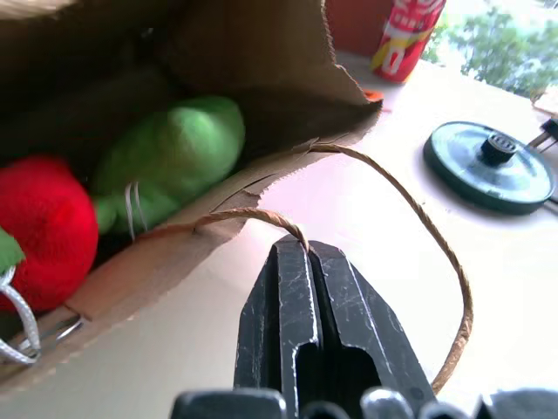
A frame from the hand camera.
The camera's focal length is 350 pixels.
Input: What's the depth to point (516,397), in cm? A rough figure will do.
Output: 5
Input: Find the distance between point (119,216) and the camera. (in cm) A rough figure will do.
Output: 18
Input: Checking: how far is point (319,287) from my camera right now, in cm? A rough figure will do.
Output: 7
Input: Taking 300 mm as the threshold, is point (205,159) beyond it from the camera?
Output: No
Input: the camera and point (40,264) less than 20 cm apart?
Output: Yes
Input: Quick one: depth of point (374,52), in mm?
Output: 478
